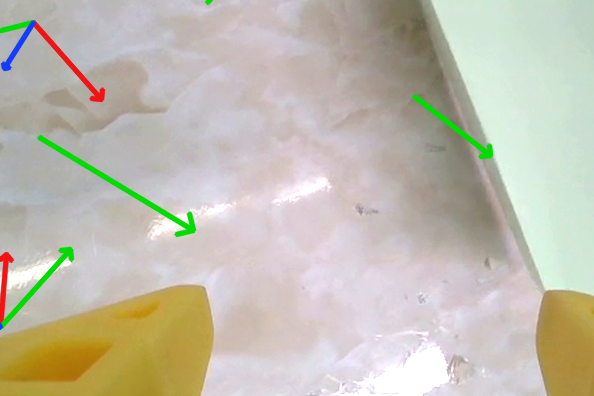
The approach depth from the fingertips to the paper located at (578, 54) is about 12.7 centimetres.
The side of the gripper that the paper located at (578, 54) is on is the right.
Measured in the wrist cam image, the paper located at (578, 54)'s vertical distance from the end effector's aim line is 0.7 centimetres up.
